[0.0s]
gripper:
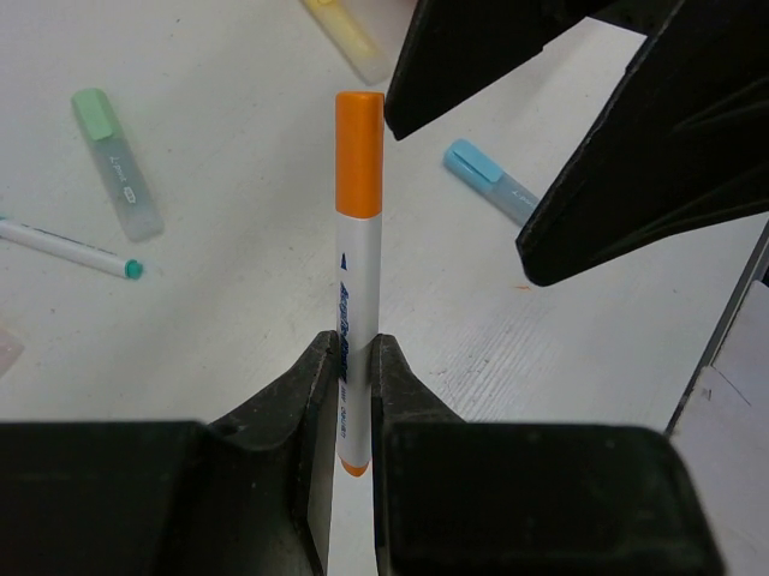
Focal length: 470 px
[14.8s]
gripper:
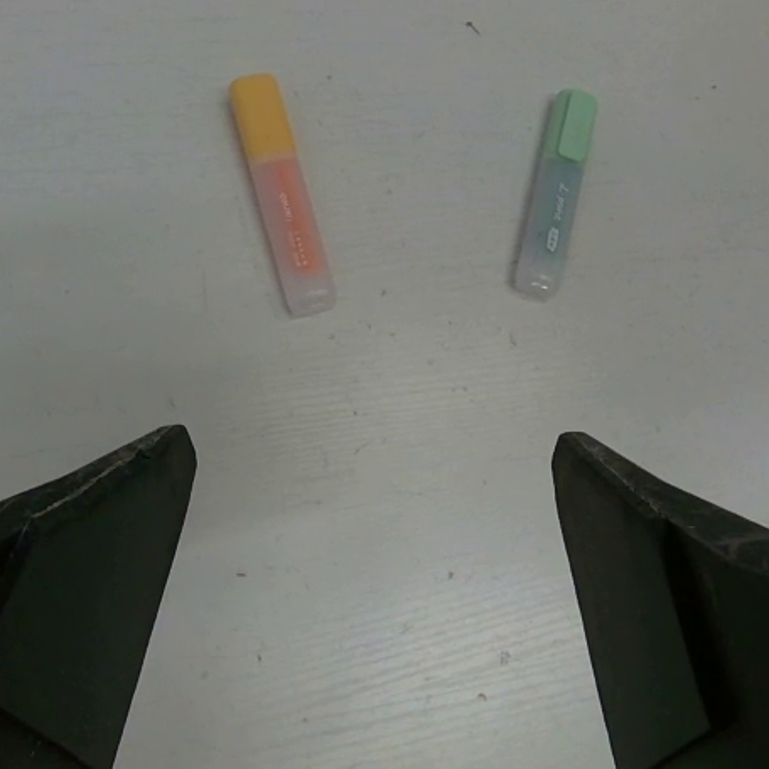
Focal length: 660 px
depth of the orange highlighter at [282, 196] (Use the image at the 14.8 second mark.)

0.308 m

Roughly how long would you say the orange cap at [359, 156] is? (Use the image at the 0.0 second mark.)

0.030 m

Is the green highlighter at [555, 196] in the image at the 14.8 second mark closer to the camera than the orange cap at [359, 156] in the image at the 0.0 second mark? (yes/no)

No

